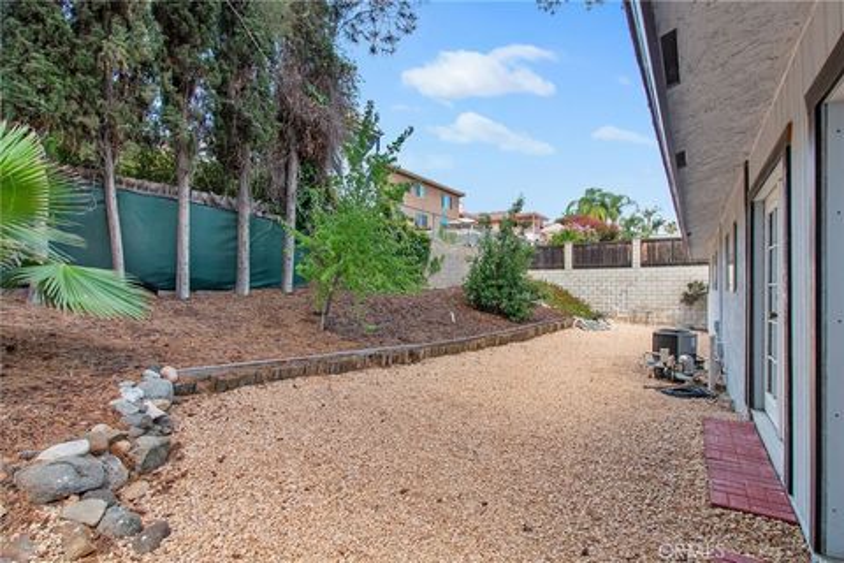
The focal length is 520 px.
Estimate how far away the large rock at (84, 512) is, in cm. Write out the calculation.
Edge pixels: (61, 512), (105, 512)
Actual size ≈ 20.2 cm
Apparent size = 105 - 61 = 44 px
Distance from the camera = focal length · actual size / apparent size = 520 · 20.2 / 44 = 238.7 cm
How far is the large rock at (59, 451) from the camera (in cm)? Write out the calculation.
Edge pixels: (36, 456), (90, 446)
Actual size ≈ 28.2 cm
Apparent size = √((90 - 36)² + (456 - 446)²) = 55 px
Distance from the camera = focal length · actual size / apparent size = 520 · 28.2 / 55 = 266.6 cm
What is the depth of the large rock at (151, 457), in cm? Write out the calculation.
Edge pixels: (129, 453), (171, 453)
Actual size ≈ 24.0 cm
Apparent size = 171 - 129 = 42 px
Distance from the camera = focal length · actual size / apparent size = 520 · 24.0 / 42 = 297.1 cm
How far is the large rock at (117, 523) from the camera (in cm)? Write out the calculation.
Edge pixels: (96, 526), (143, 526)
Actual size ≈ 21.6 cm
Apparent size = 143 - 96 = 47 px
Distance from the camera = focal length · actual size / apparent size = 520 · 21.6 / 47 = 239.0 cm
